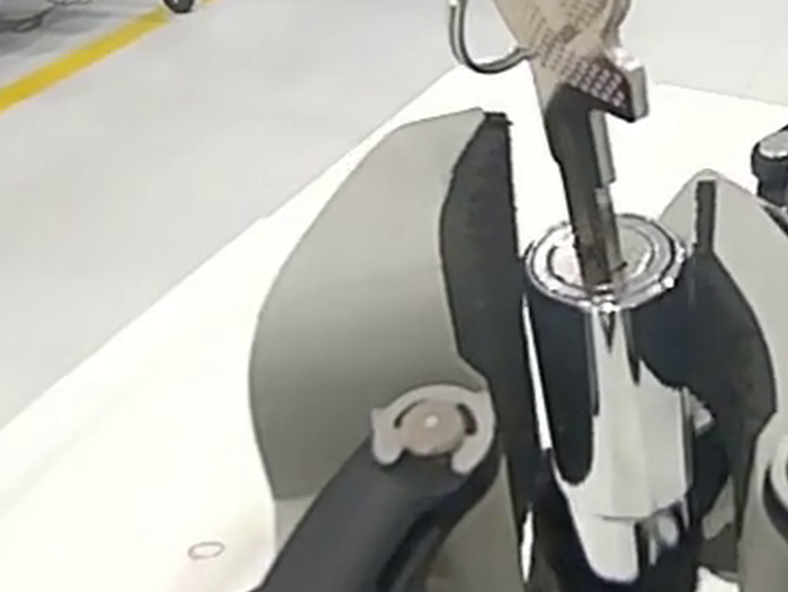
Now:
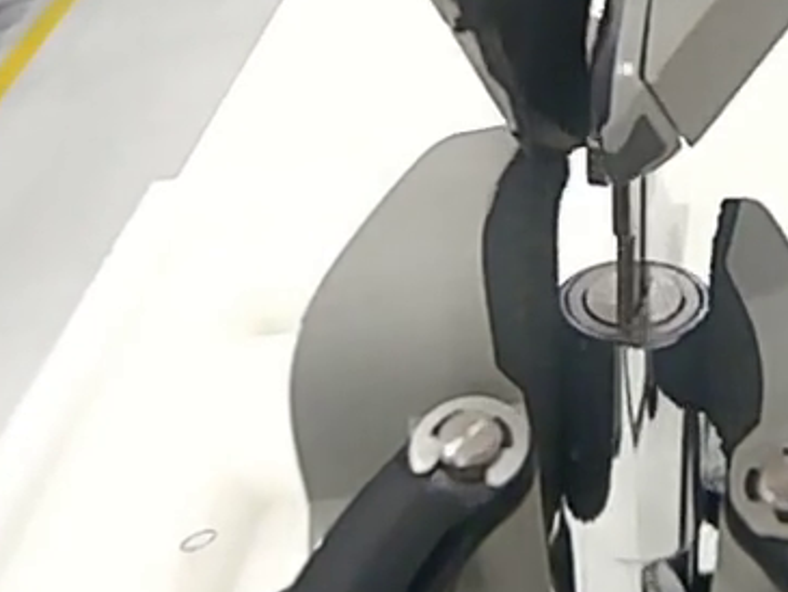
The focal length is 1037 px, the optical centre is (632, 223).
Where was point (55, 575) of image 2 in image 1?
[54, 537]
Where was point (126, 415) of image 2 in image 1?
[168, 416]
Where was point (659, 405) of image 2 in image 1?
moved
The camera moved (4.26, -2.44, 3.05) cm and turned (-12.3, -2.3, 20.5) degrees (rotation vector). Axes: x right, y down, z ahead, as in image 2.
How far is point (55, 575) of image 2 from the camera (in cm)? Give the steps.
Same point in image 1: (54, 537)
Lens distortion: too large to triangulate
Depth by eye ≈ 30.4 cm
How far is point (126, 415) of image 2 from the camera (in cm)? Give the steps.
Same point in image 1: (168, 416)
Lens distortion: small
With the camera's turn undone = (168, 416) rotated by (12.3, 2.3, -20.5) degrees = (284, 330)
Disparity in x = 284 - 126 = 158 px
Pixels from centre = 284 - 632 = -348 px
Depth = (focal length × move right - pixels from centre × move ahead) / disparity = (1037 × 4.26 - (-348) × 3.05) / 158 = (4417.62 - (-1061.4)) / 158 = 5479.02 / 158 = 34.7 cm
